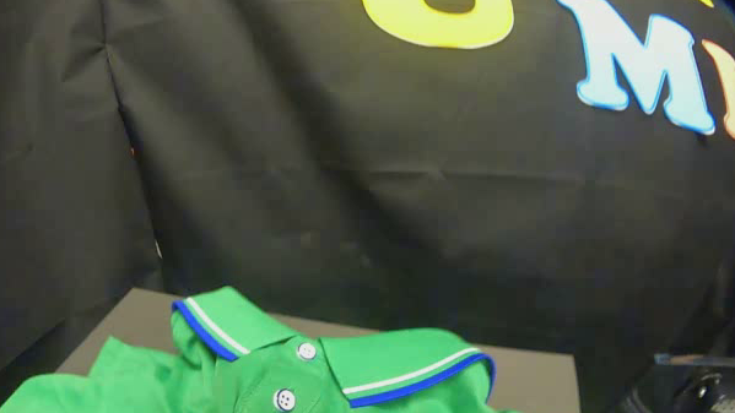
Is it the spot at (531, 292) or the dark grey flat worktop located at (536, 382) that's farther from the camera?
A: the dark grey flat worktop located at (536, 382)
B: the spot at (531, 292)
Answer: B: the spot at (531, 292)
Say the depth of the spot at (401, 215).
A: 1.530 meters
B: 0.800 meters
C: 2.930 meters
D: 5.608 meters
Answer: B: 0.800 meters
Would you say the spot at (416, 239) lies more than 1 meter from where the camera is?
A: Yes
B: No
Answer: B: No
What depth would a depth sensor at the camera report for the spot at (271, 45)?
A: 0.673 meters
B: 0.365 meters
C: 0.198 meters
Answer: A: 0.673 meters
